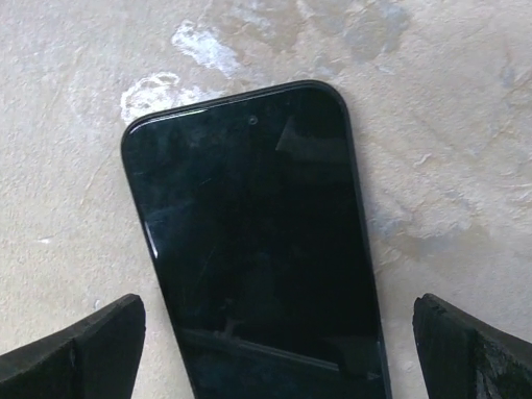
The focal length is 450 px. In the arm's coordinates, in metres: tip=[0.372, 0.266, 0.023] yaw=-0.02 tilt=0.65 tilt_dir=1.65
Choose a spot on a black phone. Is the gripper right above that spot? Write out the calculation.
Black phone: pixel (240, 160)
Going straight down, the gripper lands at: (279, 299)
Gap right in the picture ~ -0.012 m
Gap up in the picture ~ 0.047 m
Picture right, in the arm's axes = (cos(yaw), sin(yaw)) = (cos(-0.02), sin(-0.02)) = (1.000, -0.020)
Picture up, in the arm's axes = (-sin(yaw), cos(yaw)) = (0.020, 1.000)
Move = gap right * picture right + gap up * picture up = -0.012 * (1.000, -0.020) + 0.047 * (0.020, 1.000) = (-0.011, 0.047) m
Target = tip + move = (0.372, 0.266) + (-0.011, 0.047) = (0.361, 0.313) m
Distance to move = sqrt((-0.011)**2 + 0.047**2) = 0.048 m
Lined up (within 0.02 m)? 0.048 >= 0.02, so no
